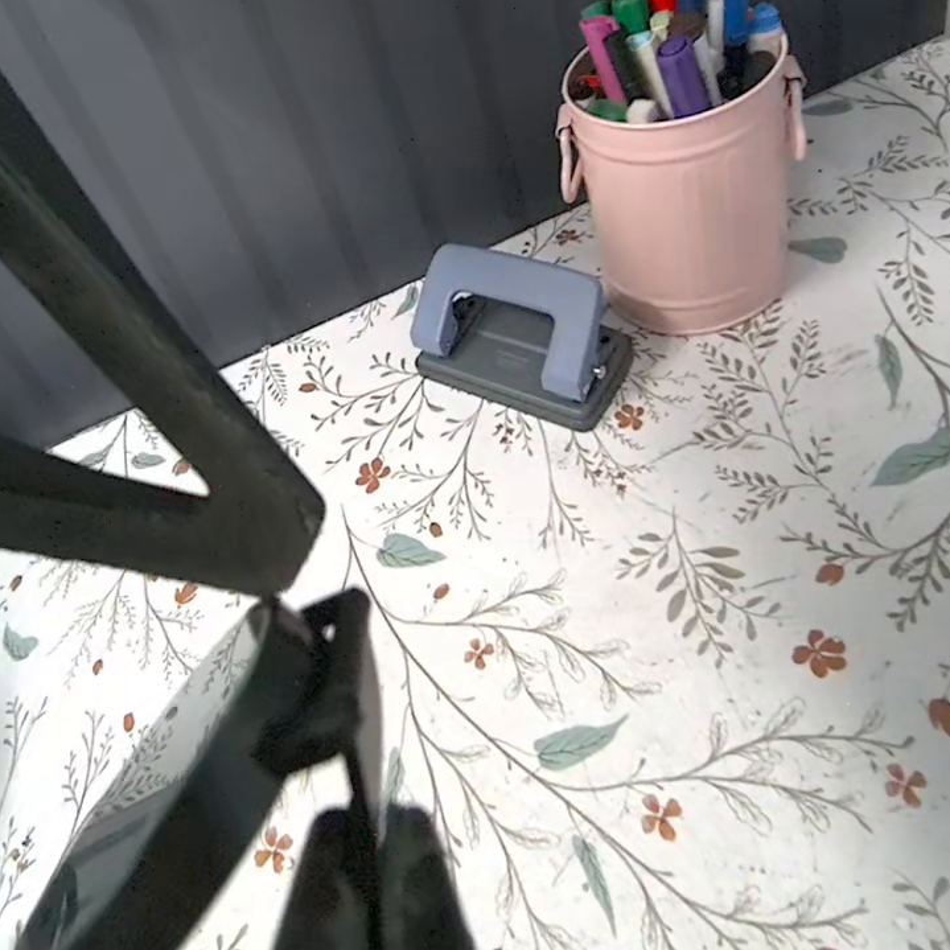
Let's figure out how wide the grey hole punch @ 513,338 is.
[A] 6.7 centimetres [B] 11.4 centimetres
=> A
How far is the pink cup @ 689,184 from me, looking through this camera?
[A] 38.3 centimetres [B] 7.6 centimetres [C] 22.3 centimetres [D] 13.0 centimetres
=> A
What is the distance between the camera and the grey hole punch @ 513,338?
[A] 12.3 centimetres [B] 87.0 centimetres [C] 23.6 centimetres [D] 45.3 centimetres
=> D
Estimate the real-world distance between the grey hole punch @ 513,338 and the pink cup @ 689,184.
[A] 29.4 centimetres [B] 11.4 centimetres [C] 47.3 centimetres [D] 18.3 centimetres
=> B
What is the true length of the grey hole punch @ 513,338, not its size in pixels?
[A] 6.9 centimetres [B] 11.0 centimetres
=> B
